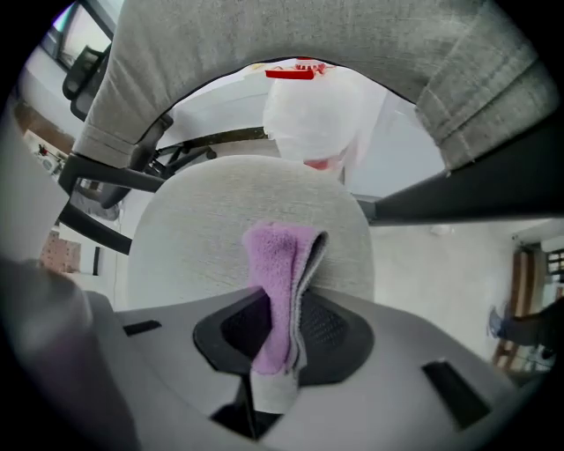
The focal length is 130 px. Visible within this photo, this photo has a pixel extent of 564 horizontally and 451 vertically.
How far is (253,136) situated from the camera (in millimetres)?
779

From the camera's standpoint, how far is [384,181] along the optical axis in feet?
1.536

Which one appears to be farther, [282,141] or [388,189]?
[388,189]

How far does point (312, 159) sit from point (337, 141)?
3.78 inches

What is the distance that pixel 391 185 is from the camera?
0.469 meters

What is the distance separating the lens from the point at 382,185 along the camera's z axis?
48.8 cm

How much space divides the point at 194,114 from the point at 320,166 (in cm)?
90.9

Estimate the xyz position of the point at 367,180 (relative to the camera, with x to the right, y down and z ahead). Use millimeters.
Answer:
(341, -176, 492)

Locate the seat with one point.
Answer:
(207,229)

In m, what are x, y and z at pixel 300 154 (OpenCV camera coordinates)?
(0.046, -0.212, 0.389)

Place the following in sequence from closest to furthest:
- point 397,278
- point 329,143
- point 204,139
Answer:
point 329,143
point 397,278
point 204,139

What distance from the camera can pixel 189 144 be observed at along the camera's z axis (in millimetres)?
892

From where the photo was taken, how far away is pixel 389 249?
50.6 cm

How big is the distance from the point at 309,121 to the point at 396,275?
679 millimetres

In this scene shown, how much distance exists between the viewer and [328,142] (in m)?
0.336

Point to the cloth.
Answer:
(280, 264)

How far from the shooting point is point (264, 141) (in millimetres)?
788

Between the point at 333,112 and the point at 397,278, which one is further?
the point at 397,278

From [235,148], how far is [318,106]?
734 millimetres
